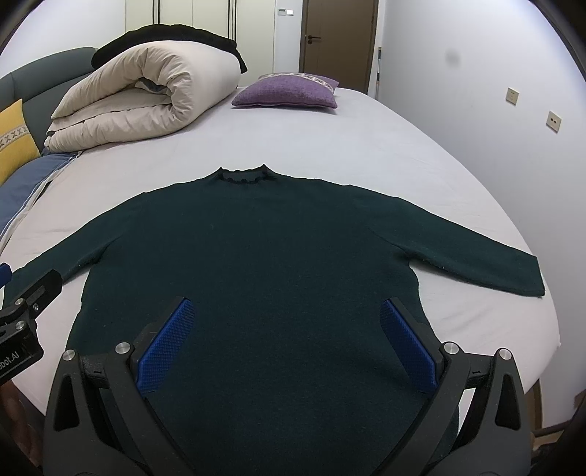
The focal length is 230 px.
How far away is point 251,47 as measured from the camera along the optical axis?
173.1 centimetres

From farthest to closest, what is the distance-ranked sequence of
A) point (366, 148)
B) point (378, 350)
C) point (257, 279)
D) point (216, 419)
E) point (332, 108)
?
point (332, 108) → point (366, 148) → point (257, 279) → point (378, 350) → point (216, 419)

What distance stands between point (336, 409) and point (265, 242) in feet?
0.787

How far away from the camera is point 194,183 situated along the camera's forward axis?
0.434 m

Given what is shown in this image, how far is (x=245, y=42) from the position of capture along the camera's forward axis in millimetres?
1690

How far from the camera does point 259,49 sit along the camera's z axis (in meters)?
1.748

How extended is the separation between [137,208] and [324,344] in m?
0.407

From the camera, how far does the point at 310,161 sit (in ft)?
1.712

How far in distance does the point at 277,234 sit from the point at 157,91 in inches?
29.92

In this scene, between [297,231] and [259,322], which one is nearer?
[259,322]

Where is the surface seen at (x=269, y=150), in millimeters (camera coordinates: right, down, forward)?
(-44, -215, 556)

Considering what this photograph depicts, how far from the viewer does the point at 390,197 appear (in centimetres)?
41.8

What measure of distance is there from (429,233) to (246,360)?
354mm

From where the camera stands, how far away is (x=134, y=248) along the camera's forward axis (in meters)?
0.306

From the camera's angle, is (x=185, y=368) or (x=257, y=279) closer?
(x=185, y=368)

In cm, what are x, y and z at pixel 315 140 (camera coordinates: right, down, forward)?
(8.2, -27.0, 61.3)

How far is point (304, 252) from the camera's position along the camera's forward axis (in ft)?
1.046
